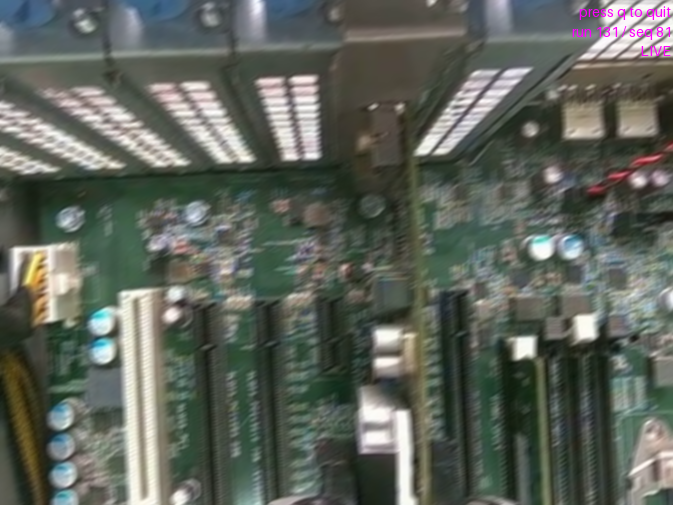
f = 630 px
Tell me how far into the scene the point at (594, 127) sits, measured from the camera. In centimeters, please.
19.8 cm

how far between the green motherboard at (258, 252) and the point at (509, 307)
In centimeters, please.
8.6 cm

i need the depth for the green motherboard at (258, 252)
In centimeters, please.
21.0 cm

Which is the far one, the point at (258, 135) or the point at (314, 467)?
the point at (314, 467)

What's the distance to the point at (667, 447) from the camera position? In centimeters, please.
20.8 cm

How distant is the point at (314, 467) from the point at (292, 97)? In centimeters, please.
12.9 cm

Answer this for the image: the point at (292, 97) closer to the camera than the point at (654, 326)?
yes

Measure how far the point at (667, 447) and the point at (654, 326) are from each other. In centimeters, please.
4.1 cm

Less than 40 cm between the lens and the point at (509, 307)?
yes

